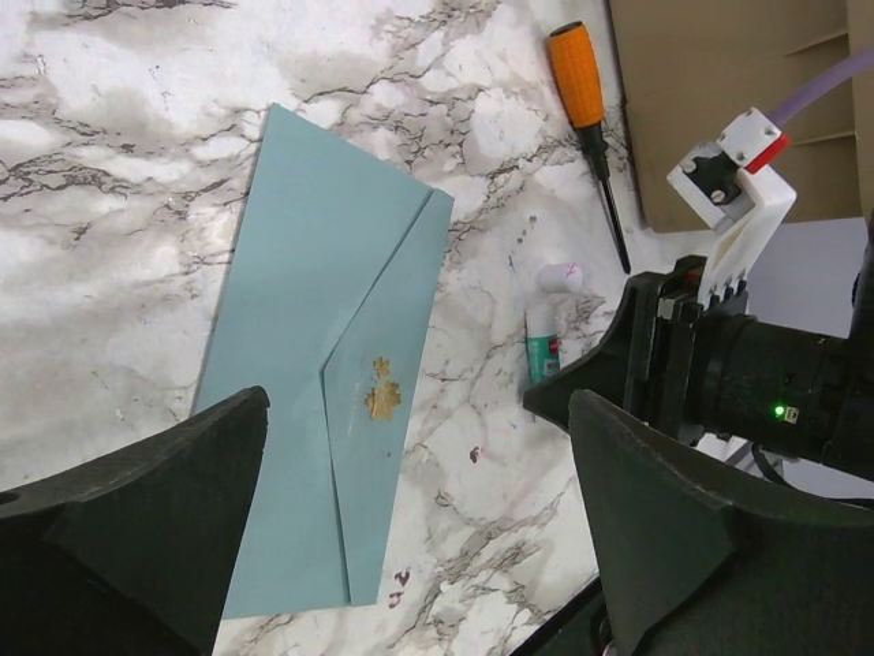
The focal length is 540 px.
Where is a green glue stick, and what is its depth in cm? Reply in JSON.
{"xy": [541, 342], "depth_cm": 35.1}
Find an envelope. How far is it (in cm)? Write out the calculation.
Location: (337, 256)
Edges: (263, 614), (355, 148)
Apparent size = sqrt((355 - 263)^2 + (614 - 148)^2) = 475 px
Actual size ≈ 22.2 cm
Distance from the camera = focal length * actual size / apparent size = 540 * 22.2 / 475 = 25.2 cm
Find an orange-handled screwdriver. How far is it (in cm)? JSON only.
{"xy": [571, 53], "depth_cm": 34.7}
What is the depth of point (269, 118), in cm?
23.5
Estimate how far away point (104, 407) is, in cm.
19.6
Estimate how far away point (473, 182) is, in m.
0.32
